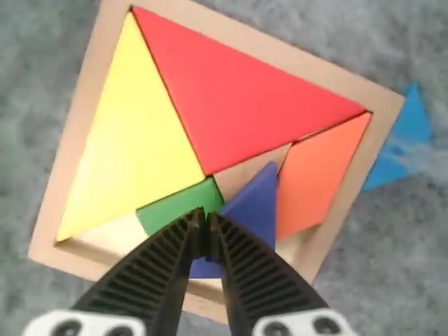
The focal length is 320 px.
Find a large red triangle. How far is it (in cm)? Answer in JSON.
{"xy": [231, 97], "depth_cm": 12.4}
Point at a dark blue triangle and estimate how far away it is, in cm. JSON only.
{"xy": [252, 203], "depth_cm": 12.0}
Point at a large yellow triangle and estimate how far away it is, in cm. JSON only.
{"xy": [134, 140], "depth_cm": 12.7}
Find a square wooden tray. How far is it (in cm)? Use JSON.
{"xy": [68, 157], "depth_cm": 12.9}
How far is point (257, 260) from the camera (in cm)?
10.0
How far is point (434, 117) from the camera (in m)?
0.135
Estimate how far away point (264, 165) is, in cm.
13.0
